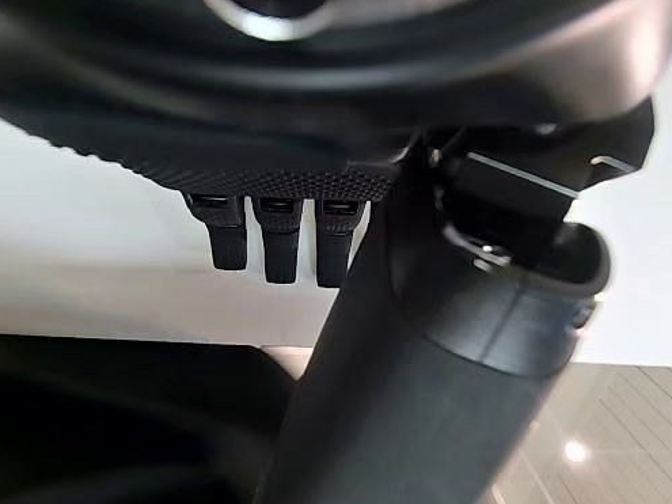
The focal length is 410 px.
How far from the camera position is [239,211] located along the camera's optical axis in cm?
13.9

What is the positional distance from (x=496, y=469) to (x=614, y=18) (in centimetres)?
6.9

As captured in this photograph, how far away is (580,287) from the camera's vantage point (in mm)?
60

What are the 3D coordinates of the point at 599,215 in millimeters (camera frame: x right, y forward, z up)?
(125, 202, 17)

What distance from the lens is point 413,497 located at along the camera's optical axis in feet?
0.254

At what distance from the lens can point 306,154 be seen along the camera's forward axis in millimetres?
66

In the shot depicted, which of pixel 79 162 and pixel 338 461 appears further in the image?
pixel 79 162

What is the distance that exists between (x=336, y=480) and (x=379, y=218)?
2.04 inches

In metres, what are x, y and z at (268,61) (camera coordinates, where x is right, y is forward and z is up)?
(-0.008, 0.052, 0.023)

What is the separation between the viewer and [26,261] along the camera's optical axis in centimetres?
18.6

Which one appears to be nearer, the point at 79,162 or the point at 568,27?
the point at 568,27

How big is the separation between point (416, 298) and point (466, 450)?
0.099 feet

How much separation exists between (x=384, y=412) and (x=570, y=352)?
0.102 ft

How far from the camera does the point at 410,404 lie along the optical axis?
0.069 m

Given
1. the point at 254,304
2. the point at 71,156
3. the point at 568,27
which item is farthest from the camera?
the point at 254,304

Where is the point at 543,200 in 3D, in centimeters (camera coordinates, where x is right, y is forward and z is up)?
(3.0, 6.2, 0.7)

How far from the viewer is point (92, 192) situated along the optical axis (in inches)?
6.92

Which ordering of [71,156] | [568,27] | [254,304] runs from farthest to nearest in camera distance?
[254,304], [71,156], [568,27]

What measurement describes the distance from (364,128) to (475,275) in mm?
26

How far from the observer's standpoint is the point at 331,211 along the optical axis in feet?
0.455

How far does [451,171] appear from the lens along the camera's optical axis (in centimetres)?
6.3

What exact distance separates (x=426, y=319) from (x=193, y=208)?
3.41 inches
